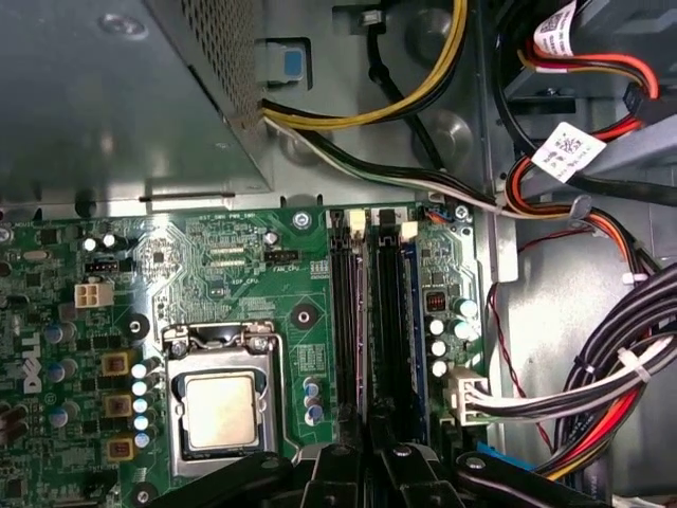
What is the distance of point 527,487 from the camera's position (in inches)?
3.45

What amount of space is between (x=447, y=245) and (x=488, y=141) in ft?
0.182

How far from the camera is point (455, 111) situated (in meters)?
0.205

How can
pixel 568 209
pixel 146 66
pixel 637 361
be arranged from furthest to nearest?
pixel 568 209, pixel 637 361, pixel 146 66

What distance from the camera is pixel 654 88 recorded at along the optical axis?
4.68 inches

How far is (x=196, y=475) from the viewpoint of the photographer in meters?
0.181

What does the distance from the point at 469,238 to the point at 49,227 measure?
19.1 centimetres

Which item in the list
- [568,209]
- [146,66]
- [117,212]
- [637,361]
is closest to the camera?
[146,66]

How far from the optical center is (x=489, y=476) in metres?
0.092

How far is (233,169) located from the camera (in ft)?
0.501

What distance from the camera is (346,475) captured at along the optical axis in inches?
3.66

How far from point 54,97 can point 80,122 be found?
0.56 inches

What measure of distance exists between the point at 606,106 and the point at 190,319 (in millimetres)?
223

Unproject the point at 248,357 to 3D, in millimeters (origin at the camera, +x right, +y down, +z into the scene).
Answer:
(-39, 43, 183)

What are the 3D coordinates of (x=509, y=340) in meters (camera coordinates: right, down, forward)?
(0.085, 0.040, 0.207)

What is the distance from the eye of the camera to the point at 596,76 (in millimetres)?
183

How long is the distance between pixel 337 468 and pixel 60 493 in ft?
0.524

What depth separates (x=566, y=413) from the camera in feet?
0.467

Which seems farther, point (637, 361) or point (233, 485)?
point (637, 361)

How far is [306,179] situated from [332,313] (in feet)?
0.214

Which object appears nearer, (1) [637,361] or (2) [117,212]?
(1) [637,361]

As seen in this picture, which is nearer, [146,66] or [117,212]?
[146,66]

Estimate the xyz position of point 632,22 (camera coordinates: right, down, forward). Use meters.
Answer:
(0.098, -0.078, 0.137)
